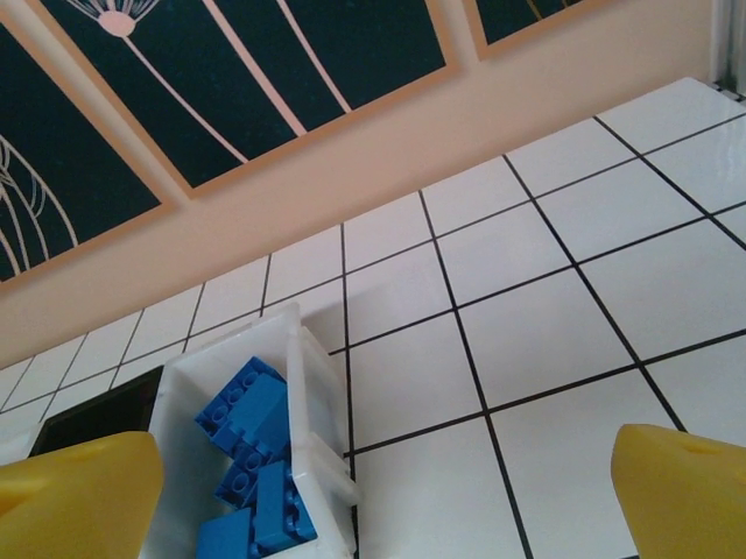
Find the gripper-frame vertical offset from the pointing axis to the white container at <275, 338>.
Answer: 121 mm down
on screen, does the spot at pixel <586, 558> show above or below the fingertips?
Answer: Below
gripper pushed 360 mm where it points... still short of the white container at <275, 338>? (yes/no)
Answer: No
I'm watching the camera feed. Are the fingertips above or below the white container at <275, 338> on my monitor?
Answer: Below
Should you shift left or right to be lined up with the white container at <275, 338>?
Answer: left
